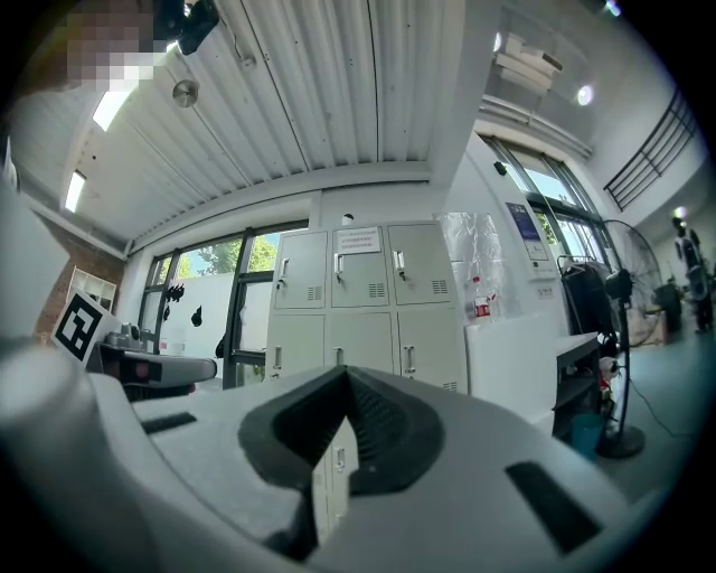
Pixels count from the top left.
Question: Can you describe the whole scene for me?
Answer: A bright indoor room with a ribbed white ceiling is seen through a wide fisheye lens, with a gripper in the foreground. A bank of pale metal lockers stands in the middle, with large windows and greenery to the left. On the right are a standing fan, some dark items and an open area with a railing above.

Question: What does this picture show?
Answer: A fisheye view past a gripper towards a set of pale metal lockers in a bright room with large windows.

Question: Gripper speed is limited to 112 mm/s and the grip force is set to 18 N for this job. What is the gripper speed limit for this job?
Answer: The gripper speed limit is 112 mm/s.

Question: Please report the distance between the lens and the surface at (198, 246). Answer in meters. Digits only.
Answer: 2.00

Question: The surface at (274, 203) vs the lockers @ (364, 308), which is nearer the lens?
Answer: lockers @ (364, 308)

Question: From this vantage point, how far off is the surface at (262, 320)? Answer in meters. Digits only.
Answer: 1.54

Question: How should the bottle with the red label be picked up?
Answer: Gently, around its body, keeping it upright.

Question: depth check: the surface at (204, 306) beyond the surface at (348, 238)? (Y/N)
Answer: Y.

